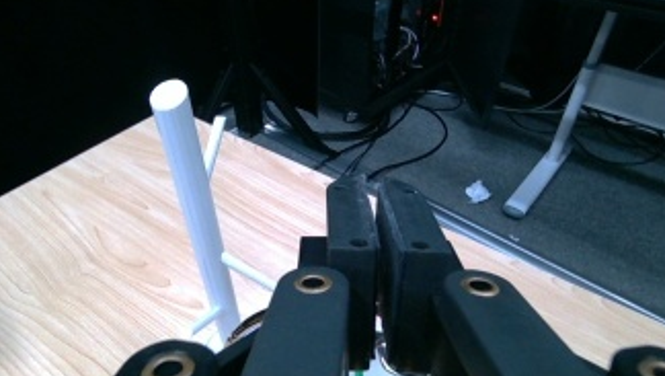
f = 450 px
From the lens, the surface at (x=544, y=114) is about 184.7 cm away.
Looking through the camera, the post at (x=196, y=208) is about 27.4 cm away.
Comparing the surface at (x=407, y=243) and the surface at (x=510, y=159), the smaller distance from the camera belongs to the surface at (x=407, y=243).
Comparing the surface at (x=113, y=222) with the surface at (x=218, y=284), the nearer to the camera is the surface at (x=218, y=284).
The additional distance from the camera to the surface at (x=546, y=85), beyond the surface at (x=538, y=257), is 60.6 cm.
